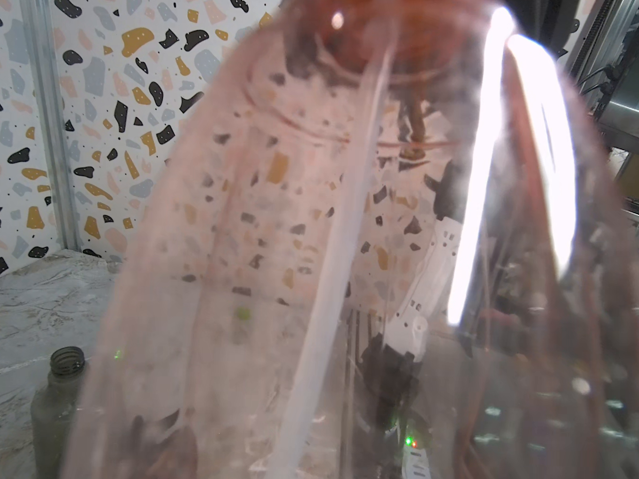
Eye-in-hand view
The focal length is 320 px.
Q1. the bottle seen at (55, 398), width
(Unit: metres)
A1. Approximately 0.042 metres

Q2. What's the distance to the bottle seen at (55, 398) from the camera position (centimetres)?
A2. Approximately 31.7 centimetres

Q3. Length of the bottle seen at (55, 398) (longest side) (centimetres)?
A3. Approximately 13.8 centimetres

